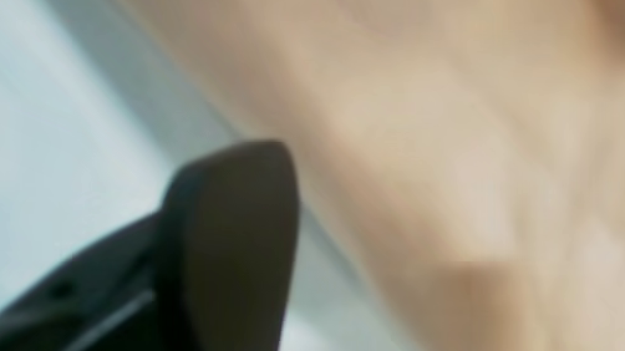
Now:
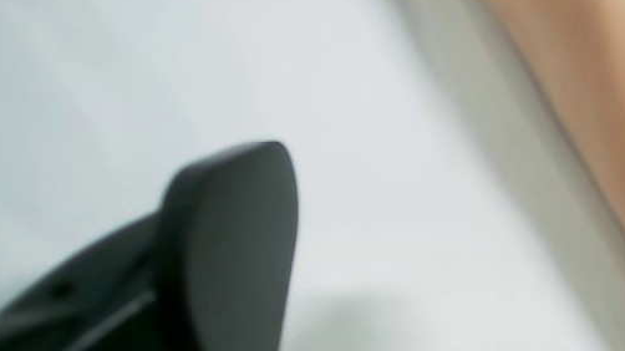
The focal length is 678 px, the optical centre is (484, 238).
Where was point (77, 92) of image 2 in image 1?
out of view
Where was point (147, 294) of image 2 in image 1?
on the gripper
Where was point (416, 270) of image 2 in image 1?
out of view
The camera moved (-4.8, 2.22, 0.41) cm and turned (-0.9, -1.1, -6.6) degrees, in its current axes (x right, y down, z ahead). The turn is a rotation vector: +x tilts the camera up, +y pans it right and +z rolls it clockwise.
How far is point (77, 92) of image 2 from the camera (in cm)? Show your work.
In image 1: out of view, so can't triangulate
Depth by eye ≈ 14.2 cm
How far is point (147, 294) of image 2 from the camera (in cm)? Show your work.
In image 1: it moves with the camera, so can't triangulate
Depth by eye ≈ 7.4 cm
